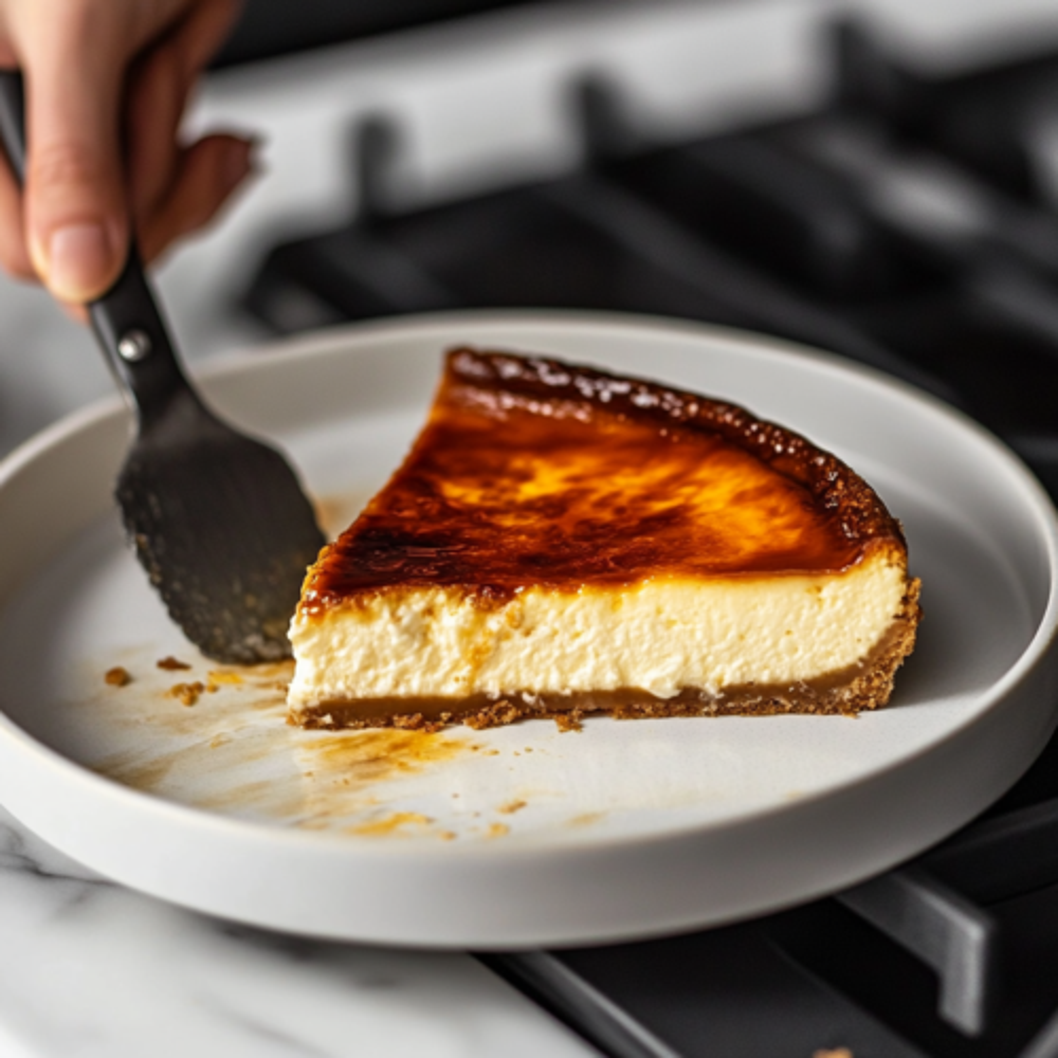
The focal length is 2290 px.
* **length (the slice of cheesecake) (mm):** 111
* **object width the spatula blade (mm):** 35
